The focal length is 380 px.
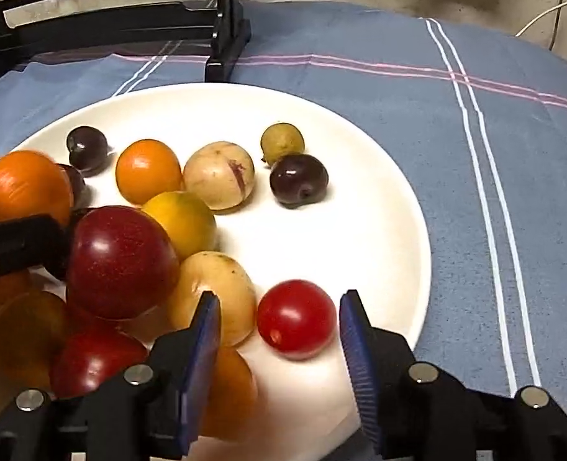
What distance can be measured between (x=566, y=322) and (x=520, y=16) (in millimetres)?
942

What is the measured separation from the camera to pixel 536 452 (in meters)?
0.051

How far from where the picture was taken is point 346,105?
27.6cm

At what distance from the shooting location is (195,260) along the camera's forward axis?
14.4cm

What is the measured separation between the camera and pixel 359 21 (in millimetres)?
399

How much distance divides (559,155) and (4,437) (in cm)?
33.2

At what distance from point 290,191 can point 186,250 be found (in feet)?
0.224

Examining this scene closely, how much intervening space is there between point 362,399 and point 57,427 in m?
0.073

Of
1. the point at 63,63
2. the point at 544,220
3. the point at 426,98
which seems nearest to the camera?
the point at 544,220

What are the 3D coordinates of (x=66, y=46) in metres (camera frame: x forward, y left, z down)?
(0.357, 0.256, -0.212)

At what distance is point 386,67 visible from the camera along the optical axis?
12.44 inches

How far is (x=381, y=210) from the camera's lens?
18.4 cm

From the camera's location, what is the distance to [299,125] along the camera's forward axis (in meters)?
0.231

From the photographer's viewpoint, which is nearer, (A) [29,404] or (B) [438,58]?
(A) [29,404]

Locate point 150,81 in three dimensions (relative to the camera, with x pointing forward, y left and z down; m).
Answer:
(0.333, 0.129, -0.142)

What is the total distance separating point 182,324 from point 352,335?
2.62 inches

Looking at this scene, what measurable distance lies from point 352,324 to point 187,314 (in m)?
0.063

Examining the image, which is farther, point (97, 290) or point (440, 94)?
point (440, 94)

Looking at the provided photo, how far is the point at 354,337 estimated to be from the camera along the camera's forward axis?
0.335 ft

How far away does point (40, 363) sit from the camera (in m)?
0.119

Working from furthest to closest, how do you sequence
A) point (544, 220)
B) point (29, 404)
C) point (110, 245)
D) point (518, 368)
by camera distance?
point (544, 220) > point (518, 368) > point (110, 245) > point (29, 404)

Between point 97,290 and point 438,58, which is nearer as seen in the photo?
point 97,290

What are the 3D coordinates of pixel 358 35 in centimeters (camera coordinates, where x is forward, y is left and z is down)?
(36.9, -8.1, -21.0)
